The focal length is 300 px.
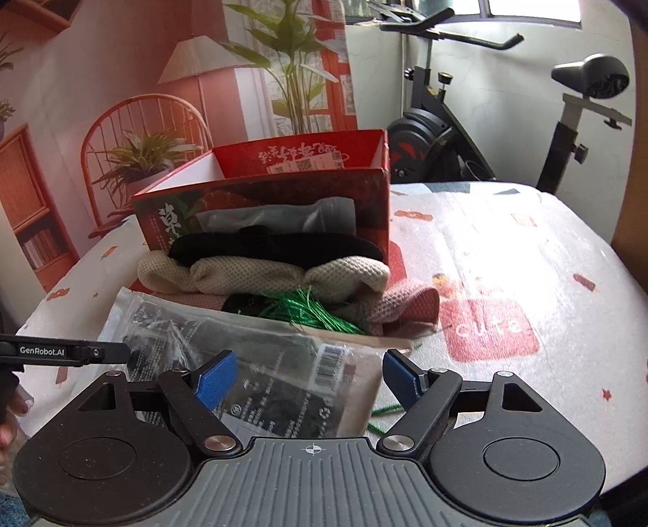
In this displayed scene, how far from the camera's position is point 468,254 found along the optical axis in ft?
1.128

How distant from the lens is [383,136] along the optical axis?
15.38 inches

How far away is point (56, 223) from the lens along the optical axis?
689mm

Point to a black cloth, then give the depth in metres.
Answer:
(276, 247), 0.267 metres

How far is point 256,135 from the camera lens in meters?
0.852

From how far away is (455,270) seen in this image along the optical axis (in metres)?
0.323

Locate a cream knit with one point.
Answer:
(263, 276)

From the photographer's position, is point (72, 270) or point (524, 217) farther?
point (72, 270)

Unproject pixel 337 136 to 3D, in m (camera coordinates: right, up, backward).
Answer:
(0.044, 0.229, -0.436)

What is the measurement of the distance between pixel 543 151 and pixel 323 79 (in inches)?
32.36

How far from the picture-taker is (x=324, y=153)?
1.494ft

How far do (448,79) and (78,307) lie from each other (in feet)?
3.870

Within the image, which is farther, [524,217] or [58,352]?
[524,217]

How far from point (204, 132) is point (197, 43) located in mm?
287

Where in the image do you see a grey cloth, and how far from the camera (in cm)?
(276, 215), 27.1 cm

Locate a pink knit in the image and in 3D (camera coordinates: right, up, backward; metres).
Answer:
(409, 304), at (0.085, -0.019, -0.247)

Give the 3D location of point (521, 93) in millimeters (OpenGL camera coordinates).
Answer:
(780, 697, -738)

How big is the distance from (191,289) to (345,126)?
2.837 ft

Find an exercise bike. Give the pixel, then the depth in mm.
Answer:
[446,134], 881 mm

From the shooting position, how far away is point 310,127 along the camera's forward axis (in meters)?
0.901

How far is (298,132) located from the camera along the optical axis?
89.2cm
